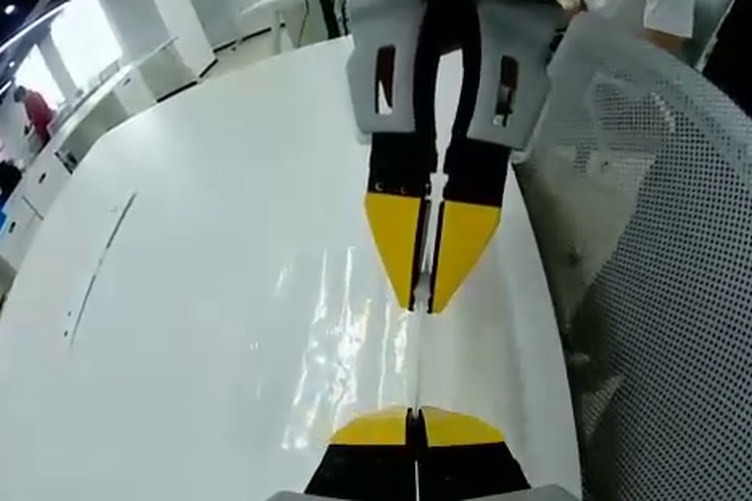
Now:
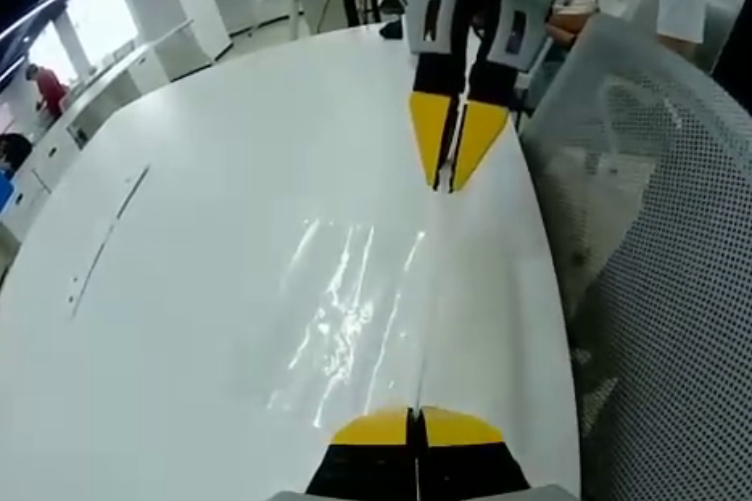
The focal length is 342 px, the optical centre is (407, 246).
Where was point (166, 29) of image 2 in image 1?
[150, 48]
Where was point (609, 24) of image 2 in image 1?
[595, 23]
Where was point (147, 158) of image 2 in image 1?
[134, 184]
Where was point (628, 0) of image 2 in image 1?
out of view
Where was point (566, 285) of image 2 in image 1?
[559, 286]
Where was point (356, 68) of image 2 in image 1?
[339, 79]
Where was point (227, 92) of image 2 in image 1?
[212, 111]
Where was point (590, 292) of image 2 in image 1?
[585, 293]
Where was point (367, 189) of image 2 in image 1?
[356, 204]
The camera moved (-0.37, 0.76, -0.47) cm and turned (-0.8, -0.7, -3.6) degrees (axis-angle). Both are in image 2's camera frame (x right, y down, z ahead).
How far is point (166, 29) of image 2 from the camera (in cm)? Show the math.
Same point in image 1: (150, 48)
Lens distortion: too large to triangulate
Depth by eye ≈ 277.0 cm
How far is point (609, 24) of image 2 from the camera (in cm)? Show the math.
Same point in image 1: (595, 23)
Lens distortion: too large to triangulate
Depth by eye ≈ 21.1 cm
